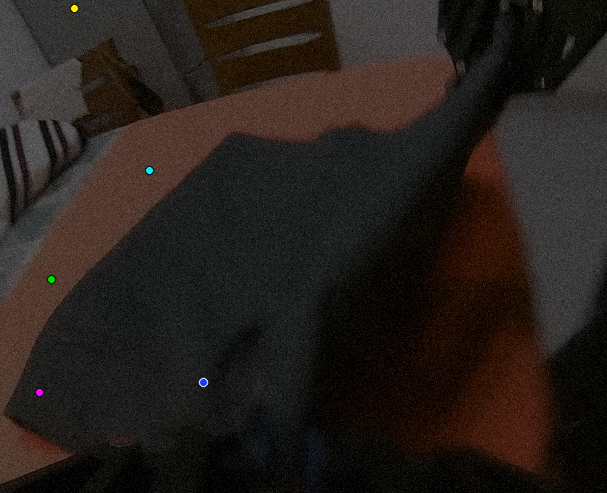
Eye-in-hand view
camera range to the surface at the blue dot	27.6 cm.
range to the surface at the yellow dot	126.4 cm.
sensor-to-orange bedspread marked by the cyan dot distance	58.1 cm.
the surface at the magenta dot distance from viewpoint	30.3 cm.
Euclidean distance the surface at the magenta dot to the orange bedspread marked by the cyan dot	35.4 cm.
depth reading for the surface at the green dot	46.3 cm.
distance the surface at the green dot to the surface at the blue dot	30.0 cm.
